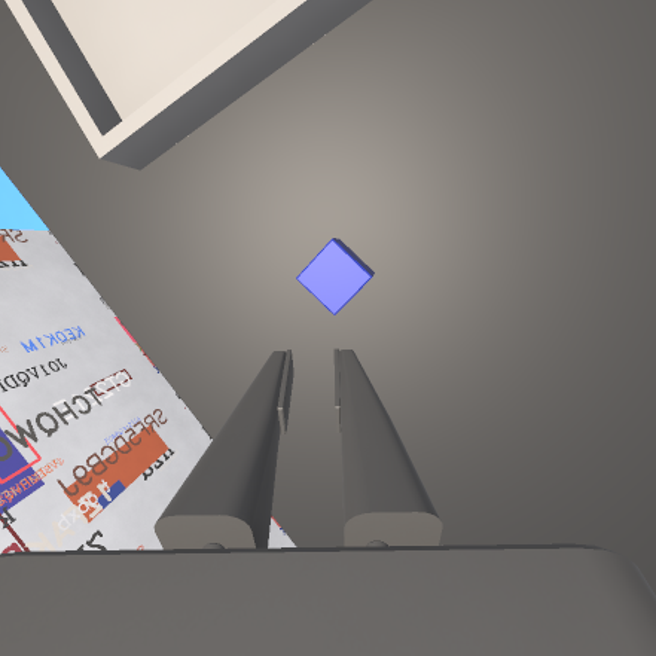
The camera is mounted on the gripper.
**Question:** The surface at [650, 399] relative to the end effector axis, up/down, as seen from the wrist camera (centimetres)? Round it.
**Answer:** Down by 4 cm.

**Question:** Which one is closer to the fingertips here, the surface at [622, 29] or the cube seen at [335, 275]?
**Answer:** The cube seen at [335, 275].

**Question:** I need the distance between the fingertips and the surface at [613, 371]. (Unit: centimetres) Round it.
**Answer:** ~16 cm.

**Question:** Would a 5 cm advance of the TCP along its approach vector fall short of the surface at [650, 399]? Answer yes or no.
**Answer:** No.

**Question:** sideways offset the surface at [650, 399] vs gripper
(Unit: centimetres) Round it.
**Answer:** Right by 17 cm.

